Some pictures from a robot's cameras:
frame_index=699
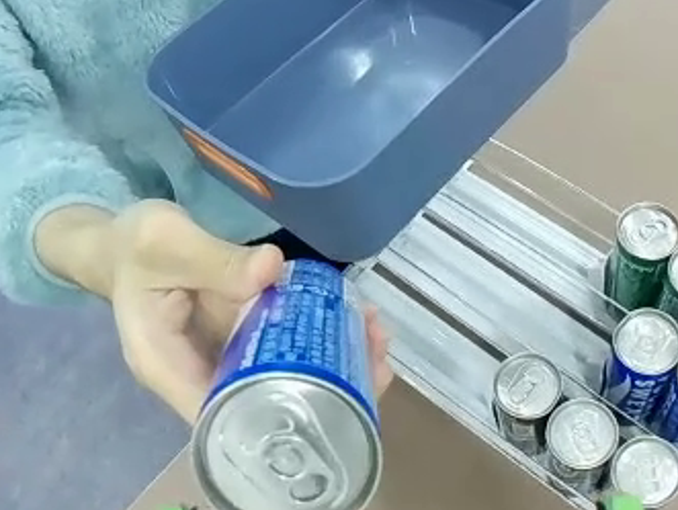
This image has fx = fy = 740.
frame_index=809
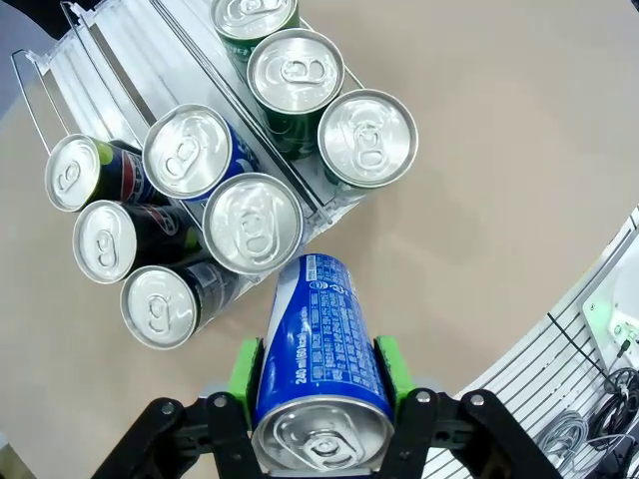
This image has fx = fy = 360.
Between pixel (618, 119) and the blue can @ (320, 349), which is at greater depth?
pixel (618, 119)
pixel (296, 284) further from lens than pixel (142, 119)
no
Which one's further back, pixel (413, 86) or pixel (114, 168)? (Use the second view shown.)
pixel (413, 86)
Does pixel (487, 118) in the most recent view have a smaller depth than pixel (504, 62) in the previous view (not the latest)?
yes
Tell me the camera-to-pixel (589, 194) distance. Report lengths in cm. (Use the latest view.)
about 32.3 centimeters
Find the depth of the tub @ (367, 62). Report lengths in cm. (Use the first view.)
about 57.5 centimeters
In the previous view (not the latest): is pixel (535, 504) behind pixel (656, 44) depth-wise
no
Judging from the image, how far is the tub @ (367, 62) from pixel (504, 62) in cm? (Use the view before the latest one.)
about 14.4 centimeters
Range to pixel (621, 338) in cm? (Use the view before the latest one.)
about 49.9 centimeters
